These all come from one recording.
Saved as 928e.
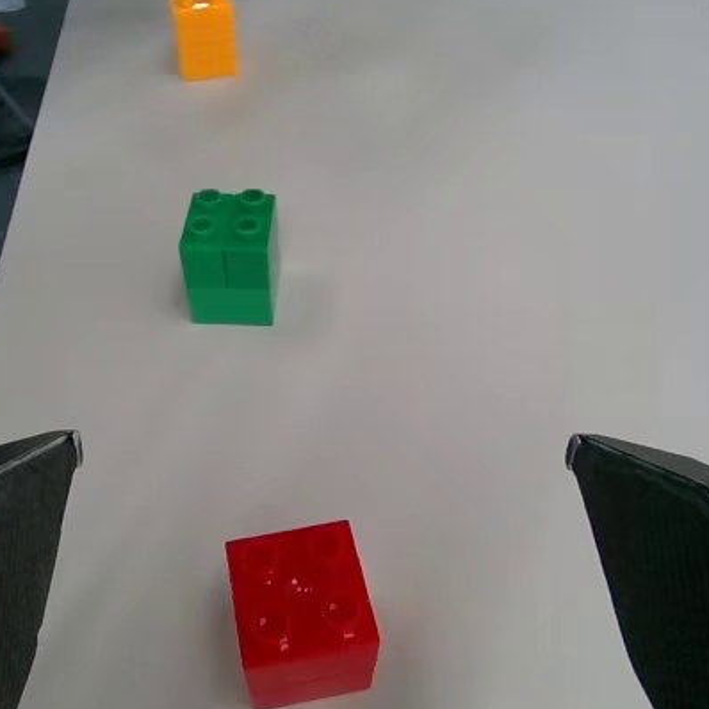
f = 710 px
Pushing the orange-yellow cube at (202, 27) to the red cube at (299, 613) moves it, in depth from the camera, closer
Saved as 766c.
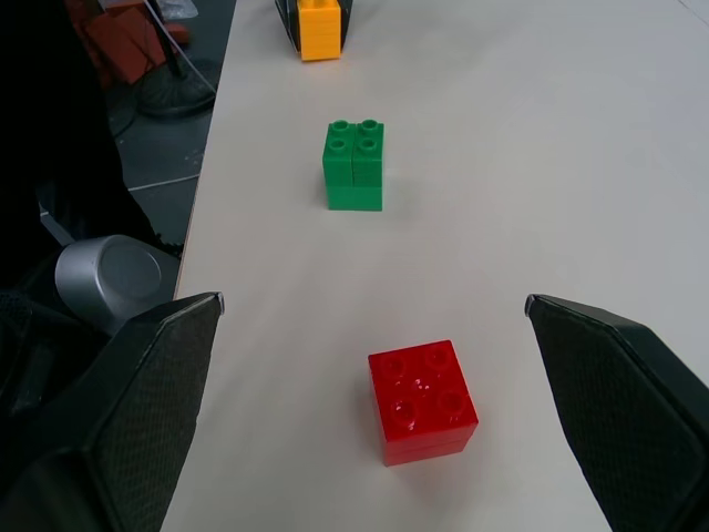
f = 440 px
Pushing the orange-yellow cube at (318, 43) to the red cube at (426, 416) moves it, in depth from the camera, closer
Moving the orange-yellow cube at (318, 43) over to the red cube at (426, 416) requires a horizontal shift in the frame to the right.
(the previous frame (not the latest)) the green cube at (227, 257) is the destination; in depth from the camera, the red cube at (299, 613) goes farther
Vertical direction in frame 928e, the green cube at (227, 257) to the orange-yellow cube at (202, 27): up.
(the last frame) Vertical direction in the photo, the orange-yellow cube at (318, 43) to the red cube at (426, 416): down.
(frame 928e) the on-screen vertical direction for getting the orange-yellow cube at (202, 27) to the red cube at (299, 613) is down
